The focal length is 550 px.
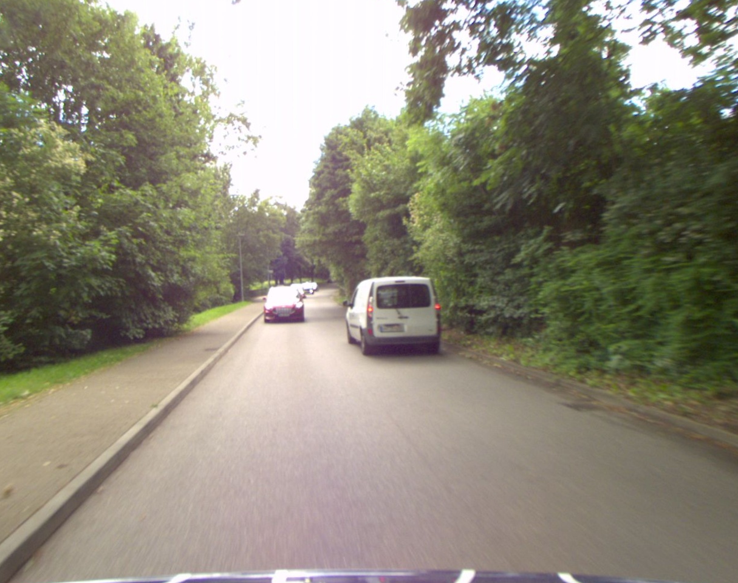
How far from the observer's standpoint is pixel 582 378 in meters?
8.73

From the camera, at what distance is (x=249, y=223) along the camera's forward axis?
56.1 m

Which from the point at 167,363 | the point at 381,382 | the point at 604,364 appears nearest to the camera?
the point at 604,364

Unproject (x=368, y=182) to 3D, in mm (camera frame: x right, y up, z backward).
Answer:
(-253, 4013, -20692)

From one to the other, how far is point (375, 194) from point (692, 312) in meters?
15.2

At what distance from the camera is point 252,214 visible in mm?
55991

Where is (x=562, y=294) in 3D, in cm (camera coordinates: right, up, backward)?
(287, -5, -917)

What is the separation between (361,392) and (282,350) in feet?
20.1

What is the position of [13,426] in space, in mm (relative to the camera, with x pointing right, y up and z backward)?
(-4282, -1624, -6003)

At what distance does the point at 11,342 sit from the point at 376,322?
7.44m

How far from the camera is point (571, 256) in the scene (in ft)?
34.6

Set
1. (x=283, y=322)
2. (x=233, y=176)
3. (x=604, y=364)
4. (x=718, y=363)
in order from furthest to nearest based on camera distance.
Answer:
1. (x=233, y=176)
2. (x=283, y=322)
3. (x=604, y=364)
4. (x=718, y=363)

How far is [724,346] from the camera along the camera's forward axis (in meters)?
6.66

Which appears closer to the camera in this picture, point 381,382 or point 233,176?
point 381,382

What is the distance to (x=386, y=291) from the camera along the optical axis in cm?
1144

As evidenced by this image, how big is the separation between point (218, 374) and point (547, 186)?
284 inches

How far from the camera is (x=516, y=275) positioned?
11.5 meters

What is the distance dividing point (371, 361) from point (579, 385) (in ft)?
14.8

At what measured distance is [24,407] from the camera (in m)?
6.93

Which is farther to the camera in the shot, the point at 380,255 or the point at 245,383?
the point at 380,255

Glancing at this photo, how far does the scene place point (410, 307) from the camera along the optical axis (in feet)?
42.6

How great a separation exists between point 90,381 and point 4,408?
98.5 inches

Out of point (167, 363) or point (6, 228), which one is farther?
point (167, 363)
